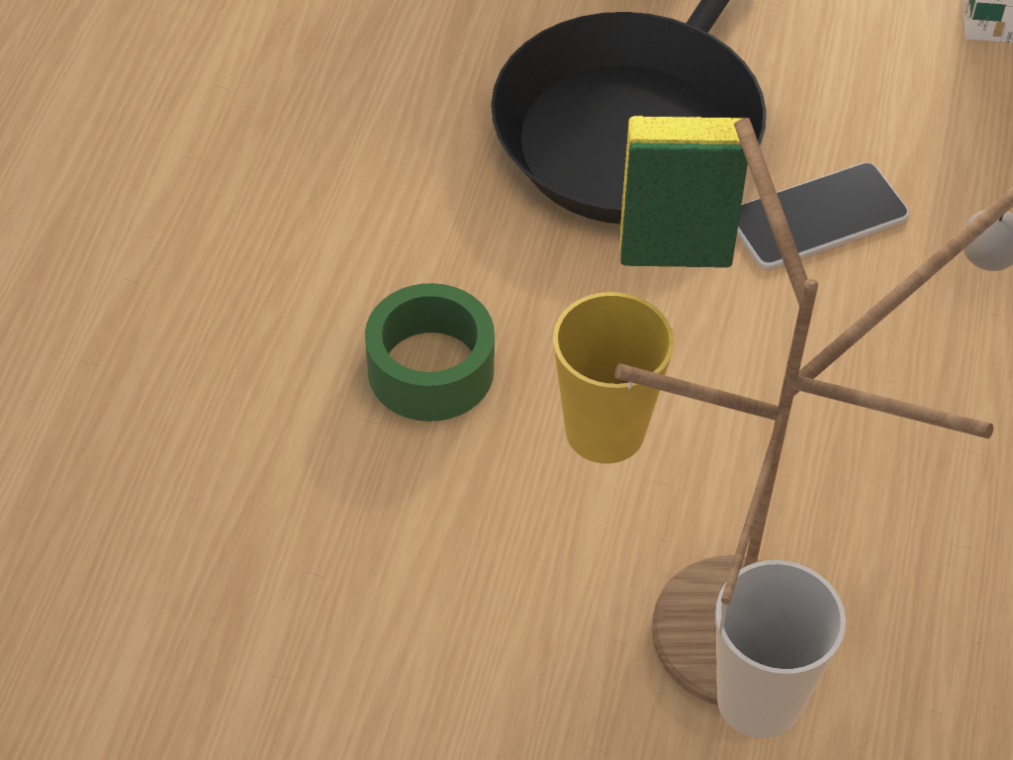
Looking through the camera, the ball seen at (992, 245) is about 1.22 m away.
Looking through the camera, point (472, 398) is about 1.56 m away.
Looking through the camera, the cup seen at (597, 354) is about 1.28 m away.
